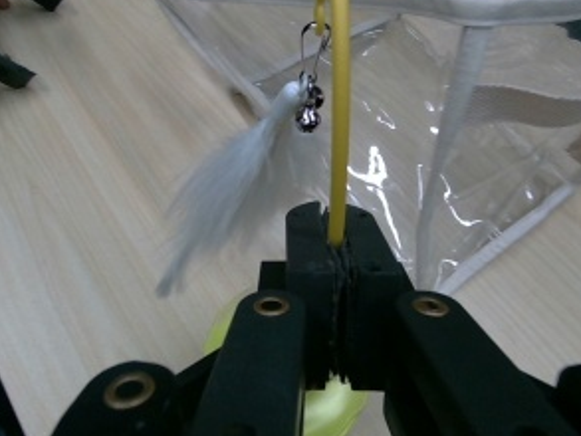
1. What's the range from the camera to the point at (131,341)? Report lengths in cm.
Approximately 28.0 centimetres.
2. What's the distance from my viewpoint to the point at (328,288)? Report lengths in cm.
It's roughly 8.1 centimetres from the lens.
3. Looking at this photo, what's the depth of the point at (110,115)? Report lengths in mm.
Close to 356 millimetres.
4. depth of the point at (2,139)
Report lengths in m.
It's about 0.335 metres away.
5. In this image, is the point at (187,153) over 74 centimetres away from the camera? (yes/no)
no
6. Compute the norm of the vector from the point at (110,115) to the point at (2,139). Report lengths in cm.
Estimated: 8.2 centimetres.
